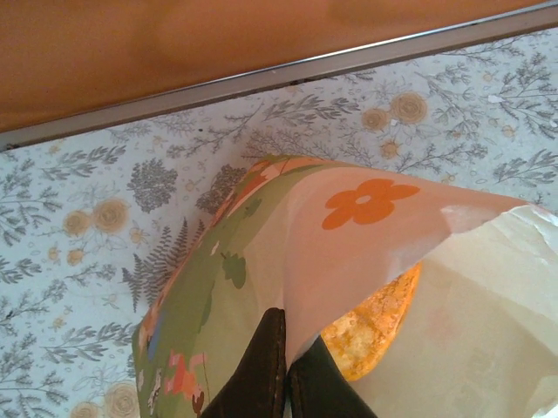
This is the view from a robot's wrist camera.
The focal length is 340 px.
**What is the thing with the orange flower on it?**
It looks like an open paper or plastic bag with a colourful printed pattern.

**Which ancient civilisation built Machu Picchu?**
The Inca.

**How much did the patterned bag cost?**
The photo can't show that.

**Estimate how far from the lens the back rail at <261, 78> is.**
0.416 meters.

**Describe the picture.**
A dark gripper reaches down at an open, flower-printed bag with a round orange-yellow item inside, on a pale surface patterned with leaves and flowers.

